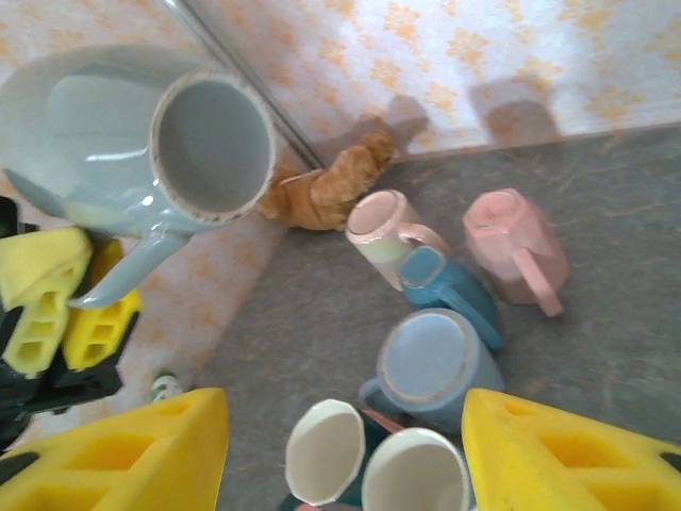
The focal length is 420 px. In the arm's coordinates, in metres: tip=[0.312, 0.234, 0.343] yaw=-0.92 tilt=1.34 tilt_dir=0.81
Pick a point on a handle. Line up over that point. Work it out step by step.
Handle: at (547, 298)
Spot straight below the gripper: below the picture
Gap right in the picture ~ 0.041 m
Gap up in the picture ~ 0.210 m
Picture right, in the arm's axes = (cos(yaw), sin(yaw)) = (cos(-0.92), sin(-0.92)) = (0.606, -0.796)
Picture up, in the arm's axes = (-sin(yaw), cos(yaw)) = (0.796, 0.606)
Move = gap right * picture right + gap up * picture up = 0.041 * (0.606, -0.796) + 0.210 * (0.796, 0.606) = (0.192, 0.095) m
Target = tip + move = (0.312, 0.234) + (0.192, 0.095) = (0.504, 0.329) m
Distance to move = sqrt(0.192**2 + 0.095**2) = 0.214 m
Lined up before moving (within 0.02 m)? 0.214 >= 0.02, so no
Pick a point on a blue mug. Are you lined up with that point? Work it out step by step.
Blue mug: at (433, 281)
Spot straight below the gripper: below the picture
Gap right in the picture ~ -0.045 m
Gap up in the picture ~ 0.237 m
Picture right, in the arm's axes = (cos(yaw), sin(yaw)) = (cos(-0.92), sin(-0.92)) = (0.606, -0.796)
Picture up, in the arm's axes = (-sin(yaw), cos(yaw)) = (0.796, 0.606)
Move = gap right * picture right + gap up * picture up = -0.045 * (0.606, -0.796) + 0.237 * (0.796, 0.606) = (0.161, 0.179) m
Target = tip + move = (0.312, 0.234) + (0.161, 0.179) = (0.473, 0.413) m
Distance to move = sqrt(0.161**2 + 0.179**2) = 0.241 m
Lined up (within 0.02 m)? 0.241 >= 0.02, so no
